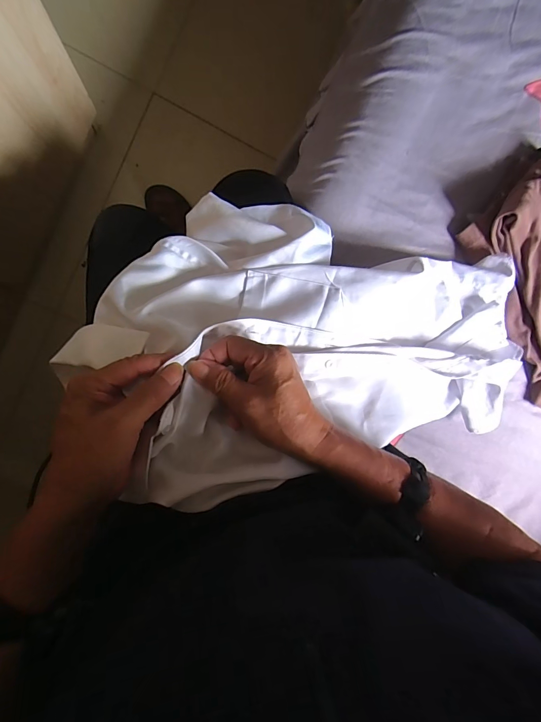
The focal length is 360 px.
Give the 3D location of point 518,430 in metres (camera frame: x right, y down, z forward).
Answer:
(0.394, 0.111, 0.565)

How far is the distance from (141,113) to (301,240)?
0.805 m

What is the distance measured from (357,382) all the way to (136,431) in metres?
0.239

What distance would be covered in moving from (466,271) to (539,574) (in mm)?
378

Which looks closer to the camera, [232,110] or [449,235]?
[449,235]

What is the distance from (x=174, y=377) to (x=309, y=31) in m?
0.979

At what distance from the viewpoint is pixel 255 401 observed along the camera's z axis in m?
0.295

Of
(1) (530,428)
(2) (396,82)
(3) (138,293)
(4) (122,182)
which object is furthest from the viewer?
(4) (122,182)

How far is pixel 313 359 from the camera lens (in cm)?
37.4

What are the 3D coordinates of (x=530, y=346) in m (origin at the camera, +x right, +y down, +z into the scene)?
(0.391, -0.022, 0.535)

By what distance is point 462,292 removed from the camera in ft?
1.687

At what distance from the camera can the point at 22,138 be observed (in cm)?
62.0

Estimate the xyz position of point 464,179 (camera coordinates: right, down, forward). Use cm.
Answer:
(28.4, -26.5, 52.0)

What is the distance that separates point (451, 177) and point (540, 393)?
1.165 feet

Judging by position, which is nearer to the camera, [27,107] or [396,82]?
[396,82]

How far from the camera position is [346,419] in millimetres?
381

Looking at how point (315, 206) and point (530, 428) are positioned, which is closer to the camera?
point (315, 206)

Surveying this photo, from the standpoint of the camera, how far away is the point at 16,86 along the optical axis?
55.9 cm

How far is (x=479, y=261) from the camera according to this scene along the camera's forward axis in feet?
1.668

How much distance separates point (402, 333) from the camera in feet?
1.563

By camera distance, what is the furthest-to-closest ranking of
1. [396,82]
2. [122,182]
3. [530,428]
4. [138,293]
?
[122,182] → [530,428] → [396,82] → [138,293]

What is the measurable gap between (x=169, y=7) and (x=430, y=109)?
764 millimetres

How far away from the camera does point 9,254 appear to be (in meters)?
0.803
